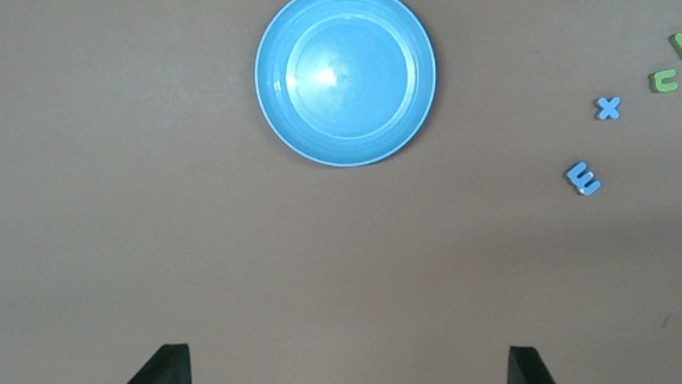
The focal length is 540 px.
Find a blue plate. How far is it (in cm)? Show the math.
Location: (345, 71)
Edges: (255, 74), (434, 74)
Size in pixels = 434 - 255 = 179 px
Actual size ~ 19.7 cm
Distance from the camera = focal length * actual size / size in pixels = 540 * 19.7 / 179 = 59.4 cm
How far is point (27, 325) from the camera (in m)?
0.655
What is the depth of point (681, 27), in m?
0.598
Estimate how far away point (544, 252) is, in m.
0.629
